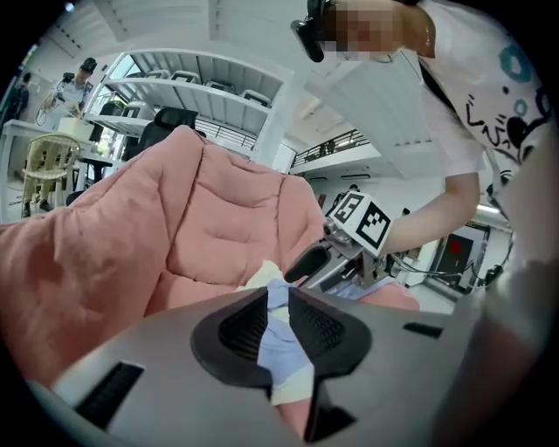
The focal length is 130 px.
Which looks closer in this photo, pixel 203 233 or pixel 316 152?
pixel 203 233

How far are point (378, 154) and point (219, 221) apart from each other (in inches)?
147.38

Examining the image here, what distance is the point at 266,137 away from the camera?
1.397 meters

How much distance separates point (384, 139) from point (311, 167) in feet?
10.452

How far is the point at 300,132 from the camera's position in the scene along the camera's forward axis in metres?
6.303

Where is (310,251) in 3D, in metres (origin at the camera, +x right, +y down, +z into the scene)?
(0.066, 0.055, 0.262)

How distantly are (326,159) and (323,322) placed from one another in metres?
5.165

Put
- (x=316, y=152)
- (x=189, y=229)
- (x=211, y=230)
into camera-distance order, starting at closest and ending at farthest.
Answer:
(x=189, y=229) → (x=211, y=230) → (x=316, y=152)

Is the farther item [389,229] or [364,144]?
[364,144]

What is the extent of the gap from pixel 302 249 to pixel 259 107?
46.37 inches

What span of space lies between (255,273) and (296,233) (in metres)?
0.208

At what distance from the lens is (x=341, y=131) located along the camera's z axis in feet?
15.928

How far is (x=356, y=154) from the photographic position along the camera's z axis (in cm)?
316.6

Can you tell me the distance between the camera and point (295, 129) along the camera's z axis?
6258mm

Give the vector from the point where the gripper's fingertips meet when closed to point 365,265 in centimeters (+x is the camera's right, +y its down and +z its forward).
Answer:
(12.8, 1.2, 7.0)

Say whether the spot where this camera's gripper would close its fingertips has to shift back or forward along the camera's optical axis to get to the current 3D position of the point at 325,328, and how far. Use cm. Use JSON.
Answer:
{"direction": "back", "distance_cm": 4.7}

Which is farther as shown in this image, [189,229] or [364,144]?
[364,144]

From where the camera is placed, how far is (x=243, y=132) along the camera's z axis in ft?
4.684

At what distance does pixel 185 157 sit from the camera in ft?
1.145

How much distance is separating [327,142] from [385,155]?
3.075m

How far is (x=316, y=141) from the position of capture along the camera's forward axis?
632.7 cm

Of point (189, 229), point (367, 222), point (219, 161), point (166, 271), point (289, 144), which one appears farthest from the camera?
point (289, 144)

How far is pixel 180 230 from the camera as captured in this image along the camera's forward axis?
0.331 meters

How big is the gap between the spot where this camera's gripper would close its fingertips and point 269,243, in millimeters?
392

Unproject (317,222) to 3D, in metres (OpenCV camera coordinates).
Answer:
(0.148, -0.007, 0.487)

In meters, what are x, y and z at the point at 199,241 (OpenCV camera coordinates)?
(-0.231, 0.051, 0.358)

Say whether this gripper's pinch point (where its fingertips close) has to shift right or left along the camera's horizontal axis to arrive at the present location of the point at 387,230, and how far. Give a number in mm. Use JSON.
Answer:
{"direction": "right", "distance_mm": 152}
